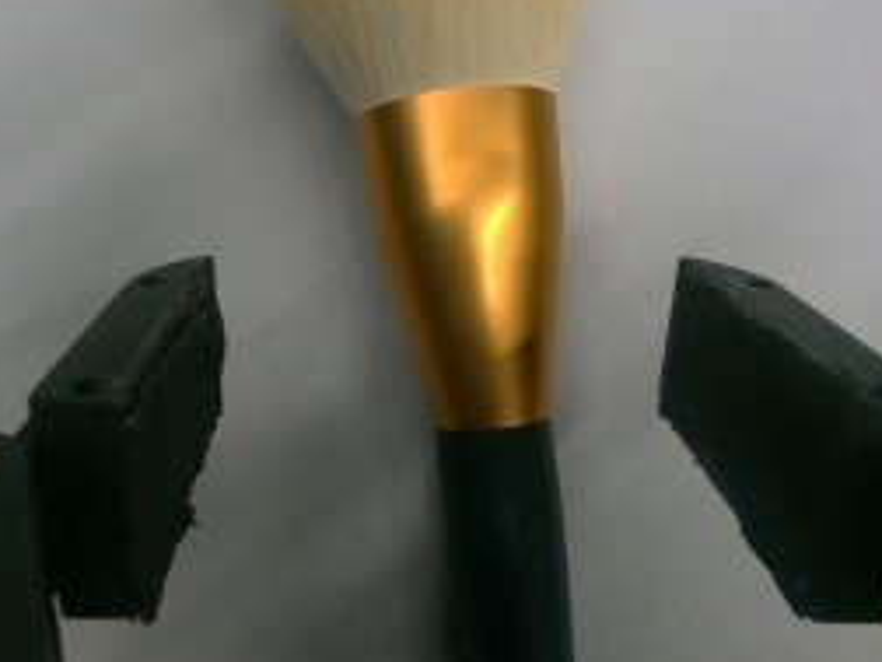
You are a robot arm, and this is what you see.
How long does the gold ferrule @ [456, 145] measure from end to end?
46 mm end to end.
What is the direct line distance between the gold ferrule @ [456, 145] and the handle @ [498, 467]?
Looks like 45 mm.
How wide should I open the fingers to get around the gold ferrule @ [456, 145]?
My estimate is 24 mm.
